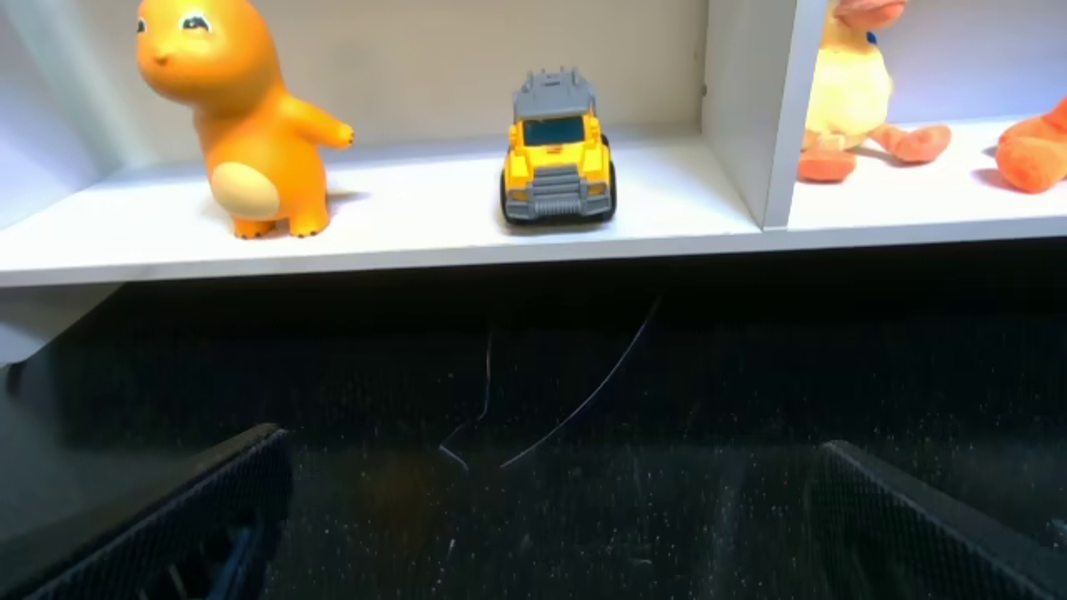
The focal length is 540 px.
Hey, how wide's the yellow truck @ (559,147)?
It measures about 5.5 cm.

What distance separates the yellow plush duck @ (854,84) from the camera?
About 31.7 cm from the camera.

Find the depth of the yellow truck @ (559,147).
28.4 cm, roughly.

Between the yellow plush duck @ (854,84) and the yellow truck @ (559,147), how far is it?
About 18.6 cm.

